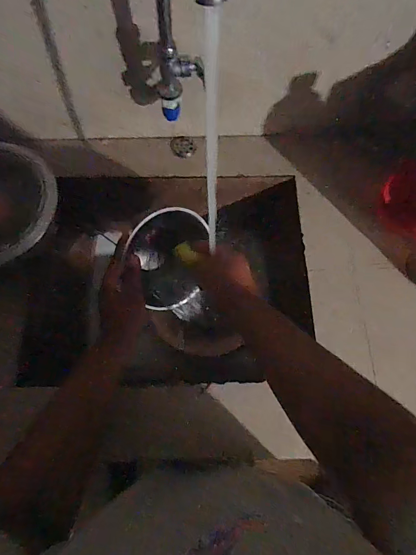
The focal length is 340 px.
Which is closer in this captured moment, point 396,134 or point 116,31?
point 116,31

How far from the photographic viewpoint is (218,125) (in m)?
0.649

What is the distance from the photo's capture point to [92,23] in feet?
1.631

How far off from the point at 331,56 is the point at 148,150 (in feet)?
1.181

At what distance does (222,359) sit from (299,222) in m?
0.292

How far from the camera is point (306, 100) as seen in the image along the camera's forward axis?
614 millimetres

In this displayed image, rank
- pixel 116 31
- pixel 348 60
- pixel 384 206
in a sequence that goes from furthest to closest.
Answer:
1. pixel 384 206
2. pixel 348 60
3. pixel 116 31

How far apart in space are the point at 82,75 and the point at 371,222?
0.579 m

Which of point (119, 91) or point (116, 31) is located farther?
point (119, 91)

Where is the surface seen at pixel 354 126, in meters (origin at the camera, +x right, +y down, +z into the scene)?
(0.270, -0.277, 0.624)

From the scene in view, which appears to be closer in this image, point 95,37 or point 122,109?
point 95,37

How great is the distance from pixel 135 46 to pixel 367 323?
1.914ft

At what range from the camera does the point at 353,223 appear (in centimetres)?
66.8

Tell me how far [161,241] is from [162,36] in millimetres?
305

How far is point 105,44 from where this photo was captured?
52.0 centimetres

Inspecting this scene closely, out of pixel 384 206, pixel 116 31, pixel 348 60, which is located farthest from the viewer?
pixel 384 206

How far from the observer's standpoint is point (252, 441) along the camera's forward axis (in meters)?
0.519

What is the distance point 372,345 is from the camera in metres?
0.573

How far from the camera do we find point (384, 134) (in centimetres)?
61.3

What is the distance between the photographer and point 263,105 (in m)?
0.627

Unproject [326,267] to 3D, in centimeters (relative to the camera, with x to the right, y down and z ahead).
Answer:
(21.2, -1.7, 61.2)

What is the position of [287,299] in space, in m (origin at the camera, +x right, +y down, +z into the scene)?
(0.142, 0.040, 0.611)

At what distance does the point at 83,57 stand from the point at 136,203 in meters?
0.262
